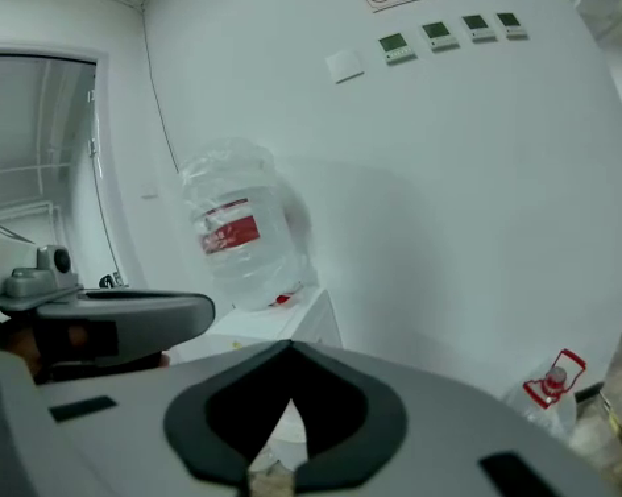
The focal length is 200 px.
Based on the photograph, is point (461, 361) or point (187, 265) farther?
point (187, 265)

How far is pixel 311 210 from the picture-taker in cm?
57.2

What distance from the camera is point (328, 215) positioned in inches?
21.95

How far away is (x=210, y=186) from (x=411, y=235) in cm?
50.1

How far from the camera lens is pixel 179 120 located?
0.66 meters

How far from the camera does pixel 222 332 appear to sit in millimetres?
467

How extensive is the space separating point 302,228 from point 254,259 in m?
0.20

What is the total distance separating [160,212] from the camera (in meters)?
0.81

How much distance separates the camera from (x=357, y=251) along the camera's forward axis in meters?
0.55

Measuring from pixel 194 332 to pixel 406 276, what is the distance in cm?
53.0

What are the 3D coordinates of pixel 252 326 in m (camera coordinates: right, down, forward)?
(-0.142, 0.191, 0.456)

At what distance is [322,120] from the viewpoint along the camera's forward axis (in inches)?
19.20

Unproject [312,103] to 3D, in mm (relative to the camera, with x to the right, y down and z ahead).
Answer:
(9, -403, 482)

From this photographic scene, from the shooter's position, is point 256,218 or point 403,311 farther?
point 403,311

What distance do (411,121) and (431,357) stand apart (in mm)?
683

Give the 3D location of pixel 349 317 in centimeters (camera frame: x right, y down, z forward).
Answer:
(12.6, 22.0, 61.8)

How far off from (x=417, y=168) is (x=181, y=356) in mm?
1173

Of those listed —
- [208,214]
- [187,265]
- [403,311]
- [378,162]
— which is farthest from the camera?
[187,265]

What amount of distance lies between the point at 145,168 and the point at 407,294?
122.0 cm

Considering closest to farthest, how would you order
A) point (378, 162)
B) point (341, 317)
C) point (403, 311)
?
1. point (378, 162)
2. point (403, 311)
3. point (341, 317)

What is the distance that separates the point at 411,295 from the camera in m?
0.52

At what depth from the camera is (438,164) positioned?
16.40 inches

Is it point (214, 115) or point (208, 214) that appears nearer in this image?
point (208, 214)
